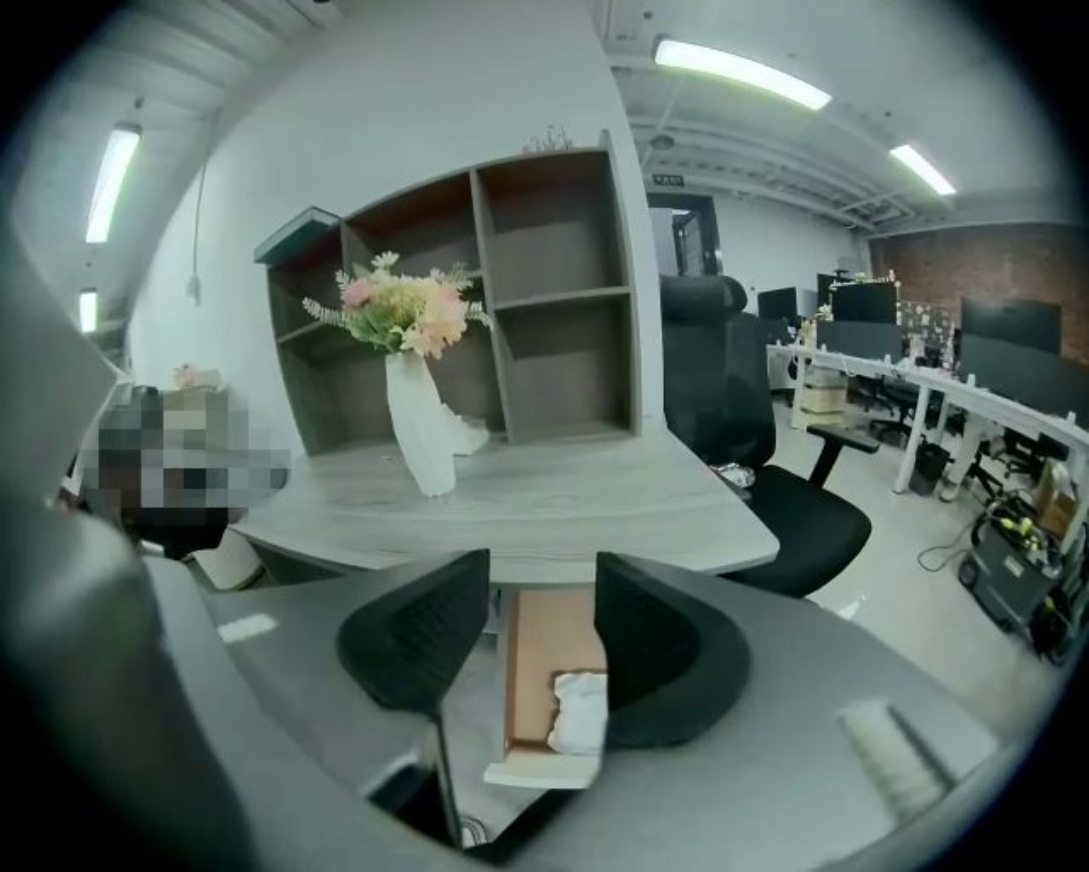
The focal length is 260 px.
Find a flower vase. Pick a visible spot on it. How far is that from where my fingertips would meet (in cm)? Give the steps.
Where the fingertips would meet: pixel (524, 549), depth ≈ 10.7 cm
Flower vase: pixel (417, 413), depth ≈ 31.6 cm
Ahead = object depth − fingertip depth = 31.6 − 10.7 = 20.9 cm
Right of the fingertips ≈ -15.2 cm
Down from the fingertips ≈ -7.3 cm
Total distance = √(ahead² + right² + down²) = √(20.9² + (-15.2)² + (-7.3)²) = 26.9 cm
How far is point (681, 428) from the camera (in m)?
0.787
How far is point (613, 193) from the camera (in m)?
0.367
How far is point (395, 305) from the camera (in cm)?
26.9
